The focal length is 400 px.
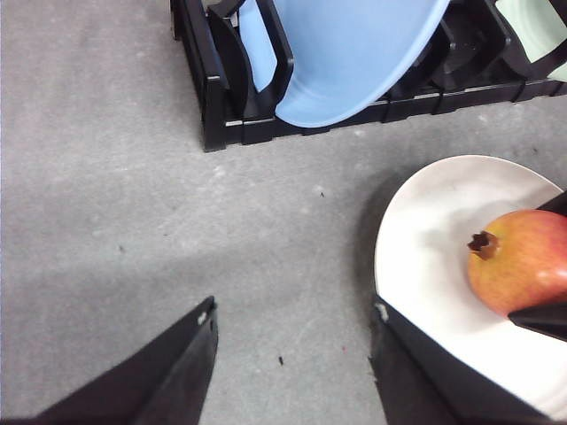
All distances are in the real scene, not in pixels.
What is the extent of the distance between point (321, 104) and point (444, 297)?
0.547 feet

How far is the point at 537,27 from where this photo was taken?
0.39 metres

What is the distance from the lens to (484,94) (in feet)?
1.22

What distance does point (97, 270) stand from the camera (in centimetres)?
25.6

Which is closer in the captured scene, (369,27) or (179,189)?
(369,27)

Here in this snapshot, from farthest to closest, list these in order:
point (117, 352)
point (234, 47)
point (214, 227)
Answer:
point (234, 47) → point (214, 227) → point (117, 352)

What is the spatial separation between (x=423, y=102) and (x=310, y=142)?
0.351ft

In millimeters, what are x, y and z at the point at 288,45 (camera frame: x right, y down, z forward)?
(-4, -107, 259)

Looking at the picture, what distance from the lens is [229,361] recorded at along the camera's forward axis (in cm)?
25.3

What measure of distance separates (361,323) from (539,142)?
25.9cm

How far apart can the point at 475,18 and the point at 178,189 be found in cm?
27.5

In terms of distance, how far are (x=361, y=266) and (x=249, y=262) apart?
8.3cm

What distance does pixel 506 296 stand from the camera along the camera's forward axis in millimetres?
250

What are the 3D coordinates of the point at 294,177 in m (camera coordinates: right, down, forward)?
(0.000, -0.027, 0.313)

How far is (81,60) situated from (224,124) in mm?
128

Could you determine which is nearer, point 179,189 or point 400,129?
point 179,189

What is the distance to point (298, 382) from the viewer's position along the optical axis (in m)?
0.26

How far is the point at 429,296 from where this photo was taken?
0.29m

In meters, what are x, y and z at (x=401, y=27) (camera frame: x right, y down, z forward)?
(0.057, -0.098, 0.215)

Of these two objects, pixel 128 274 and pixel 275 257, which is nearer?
pixel 128 274

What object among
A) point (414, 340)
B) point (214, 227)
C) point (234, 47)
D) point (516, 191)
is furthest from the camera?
point (516, 191)

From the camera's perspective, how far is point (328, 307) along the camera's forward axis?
0.918 feet

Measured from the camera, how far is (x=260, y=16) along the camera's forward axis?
32.5 cm
